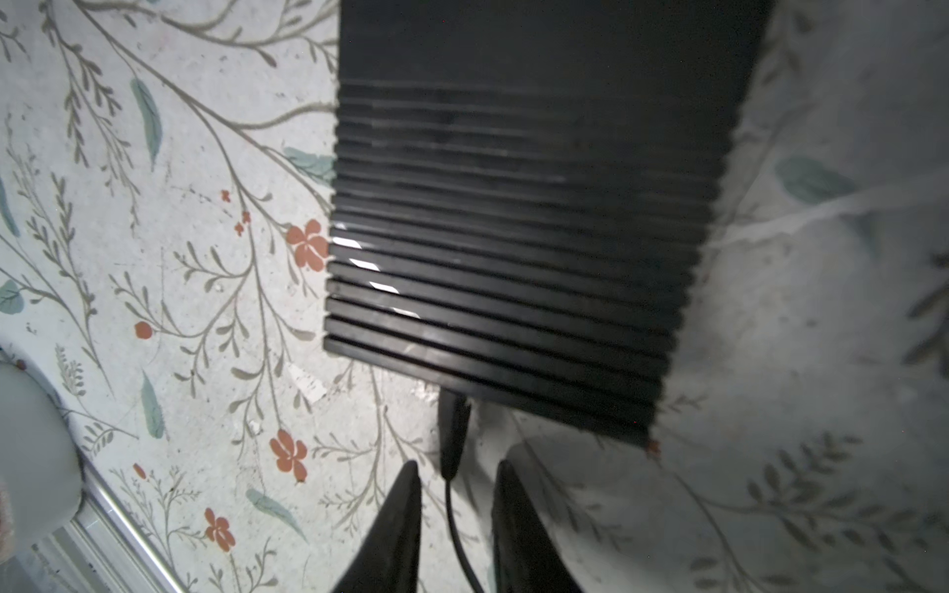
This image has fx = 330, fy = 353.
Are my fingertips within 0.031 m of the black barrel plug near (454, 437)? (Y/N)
Y.

